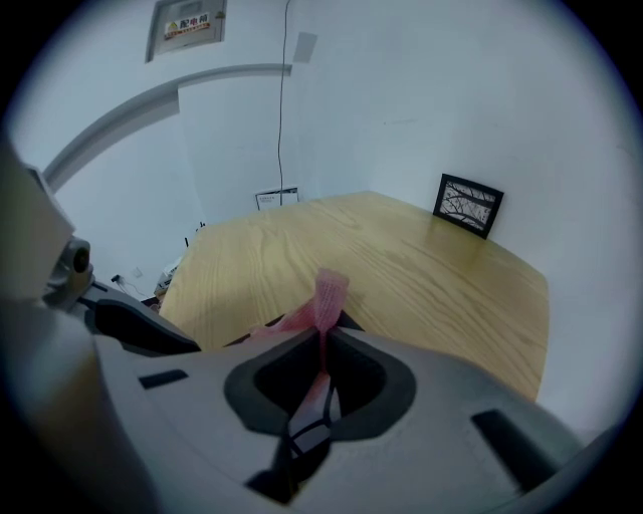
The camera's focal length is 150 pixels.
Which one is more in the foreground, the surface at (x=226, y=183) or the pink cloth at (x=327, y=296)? The pink cloth at (x=327, y=296), I think.
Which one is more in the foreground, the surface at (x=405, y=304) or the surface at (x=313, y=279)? The surface at (x=405, y=304), I think.
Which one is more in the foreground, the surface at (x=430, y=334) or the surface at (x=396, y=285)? The surface at (x=430, y=334), I think.
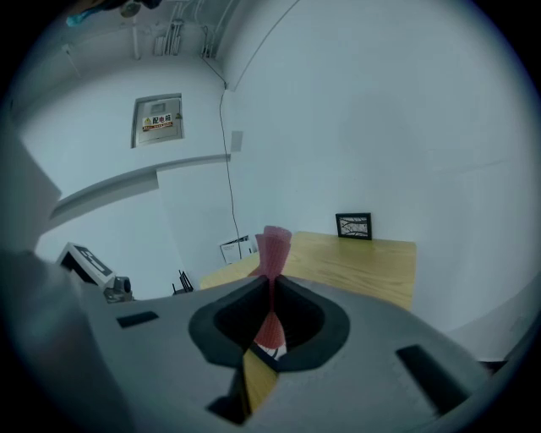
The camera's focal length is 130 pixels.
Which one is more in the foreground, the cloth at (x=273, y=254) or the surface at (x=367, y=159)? The cloth at (x=273, y=254), I think.
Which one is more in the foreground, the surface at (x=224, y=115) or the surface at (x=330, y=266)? The surface at (x=330, y=266), I think.
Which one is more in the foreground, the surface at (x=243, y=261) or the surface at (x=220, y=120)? The surface at (x=243, y=261), I think.
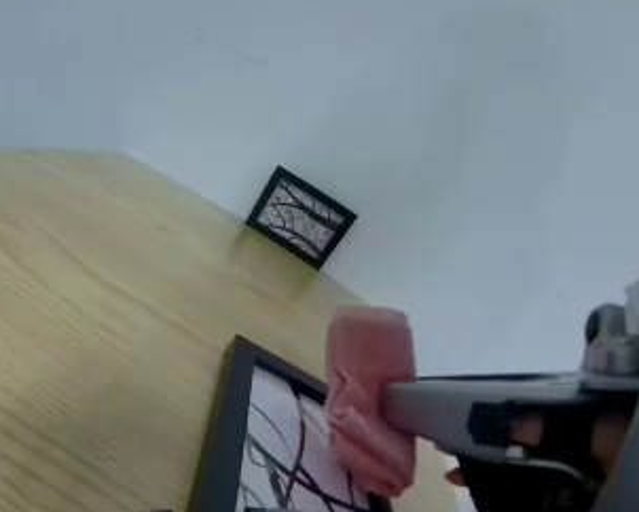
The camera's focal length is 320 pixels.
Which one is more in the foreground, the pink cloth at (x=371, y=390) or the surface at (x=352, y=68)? The pink cloth at (x=371, y=390), I think.
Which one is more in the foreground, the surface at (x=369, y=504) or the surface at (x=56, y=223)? The surface at (x=369, y=504), I think.
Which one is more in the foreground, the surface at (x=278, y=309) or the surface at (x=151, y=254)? The surface at (x=151, y=254), I think.
